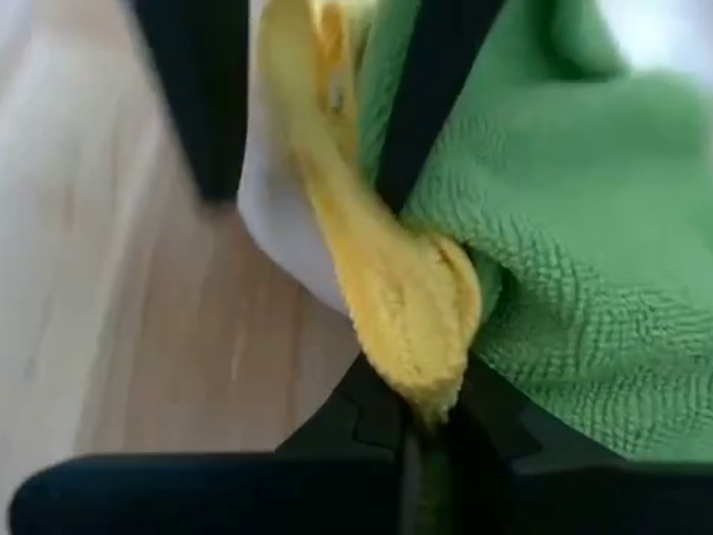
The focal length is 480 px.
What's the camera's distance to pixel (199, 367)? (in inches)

4.9 in.

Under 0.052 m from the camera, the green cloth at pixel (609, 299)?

No.

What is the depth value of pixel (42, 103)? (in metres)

0.153 m.

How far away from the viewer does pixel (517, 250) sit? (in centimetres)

9.6 cm.

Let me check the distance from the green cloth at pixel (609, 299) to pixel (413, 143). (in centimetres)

5.3 cm.

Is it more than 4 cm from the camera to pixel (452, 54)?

Yes.

